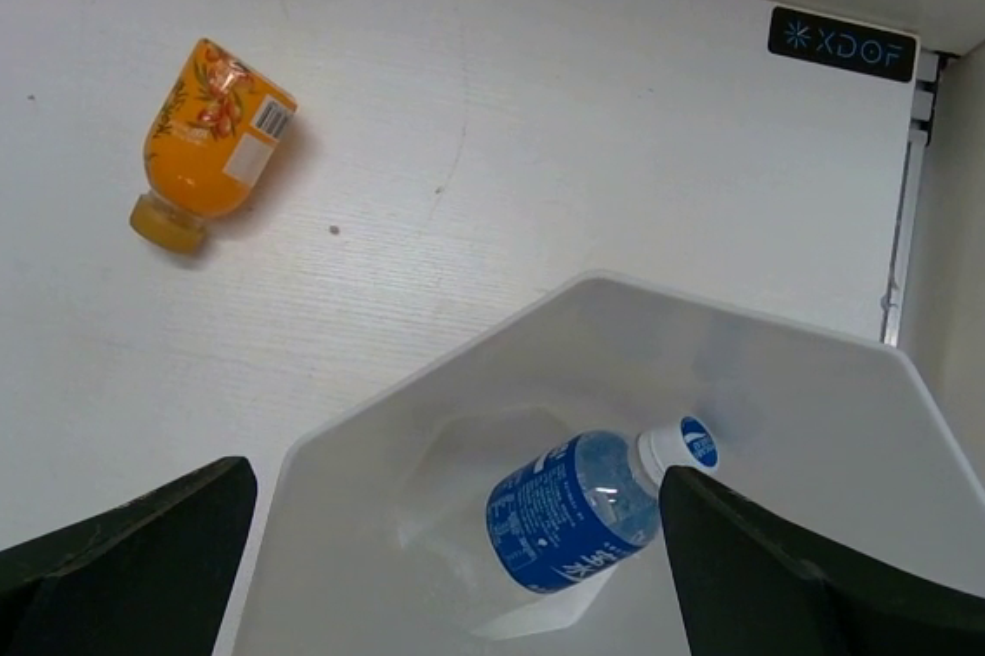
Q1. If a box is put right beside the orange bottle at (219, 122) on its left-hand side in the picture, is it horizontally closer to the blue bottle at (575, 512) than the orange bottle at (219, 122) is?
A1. No.

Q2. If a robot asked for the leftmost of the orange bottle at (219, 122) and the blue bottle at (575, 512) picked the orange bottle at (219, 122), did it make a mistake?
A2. No.

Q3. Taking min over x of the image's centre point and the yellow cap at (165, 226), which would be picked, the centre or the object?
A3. The object.

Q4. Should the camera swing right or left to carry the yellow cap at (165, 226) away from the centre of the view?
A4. Right.

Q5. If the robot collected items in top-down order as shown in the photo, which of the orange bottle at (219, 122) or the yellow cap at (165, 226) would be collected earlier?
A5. The orange bottle.

